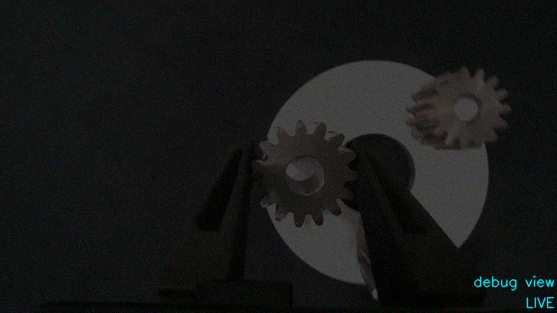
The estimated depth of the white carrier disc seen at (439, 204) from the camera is 17.1 cm.
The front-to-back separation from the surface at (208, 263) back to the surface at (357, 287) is 11.3 cm.
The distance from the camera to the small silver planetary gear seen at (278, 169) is 10.7 cm.
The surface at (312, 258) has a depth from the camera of 17.5 cm.
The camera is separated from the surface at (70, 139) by 18.6 cm.
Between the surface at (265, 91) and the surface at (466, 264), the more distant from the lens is the surface at (265, 91).
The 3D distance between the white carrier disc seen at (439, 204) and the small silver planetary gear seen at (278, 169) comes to 12.0 cm.
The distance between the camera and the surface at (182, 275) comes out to 6.6 cm.
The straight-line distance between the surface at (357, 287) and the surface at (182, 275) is 14.8 cm.
